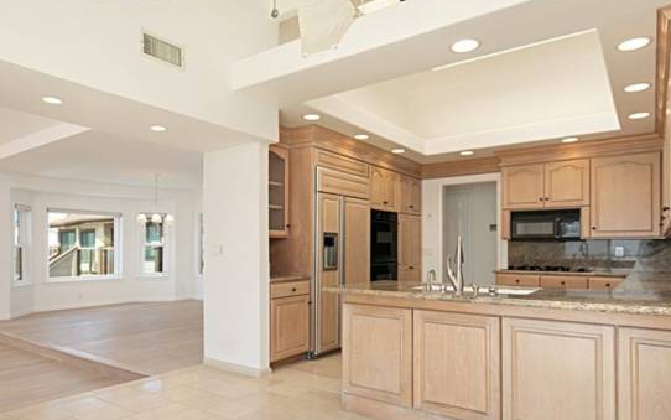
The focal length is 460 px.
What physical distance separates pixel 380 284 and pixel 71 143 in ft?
13.8

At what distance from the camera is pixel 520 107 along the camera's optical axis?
18.4 feet

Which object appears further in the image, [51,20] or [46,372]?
[46,372]

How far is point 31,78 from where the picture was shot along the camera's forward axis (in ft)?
8.92

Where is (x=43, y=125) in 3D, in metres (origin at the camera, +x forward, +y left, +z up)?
(5.52, 3.55, 1.01)

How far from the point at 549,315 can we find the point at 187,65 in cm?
300

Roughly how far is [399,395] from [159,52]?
292 cm

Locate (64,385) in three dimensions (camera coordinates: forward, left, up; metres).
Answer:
(4.05, 2.52, -1.64)

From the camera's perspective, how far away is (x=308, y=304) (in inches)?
186

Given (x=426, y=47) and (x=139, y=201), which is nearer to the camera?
(x=426, y=47)

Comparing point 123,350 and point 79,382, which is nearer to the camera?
point 79,382

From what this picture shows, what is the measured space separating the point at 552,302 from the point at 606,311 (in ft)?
0.79

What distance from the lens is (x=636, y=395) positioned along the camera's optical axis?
2262mm

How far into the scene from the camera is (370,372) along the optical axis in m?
3.12

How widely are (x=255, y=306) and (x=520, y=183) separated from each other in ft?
12.3

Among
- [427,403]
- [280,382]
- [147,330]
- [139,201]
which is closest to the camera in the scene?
[427,403]

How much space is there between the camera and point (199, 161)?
7.05 meters

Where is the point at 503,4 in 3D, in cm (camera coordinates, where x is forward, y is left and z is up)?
(254, -88, 107)

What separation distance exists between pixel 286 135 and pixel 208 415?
2924 millimetres

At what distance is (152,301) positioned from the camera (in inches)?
377

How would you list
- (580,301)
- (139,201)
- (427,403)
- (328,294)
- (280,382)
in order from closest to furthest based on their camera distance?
(580,301), (427,403), (280,382), (328,294), (139,201)

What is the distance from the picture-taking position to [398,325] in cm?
302

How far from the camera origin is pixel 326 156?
4.98 meters
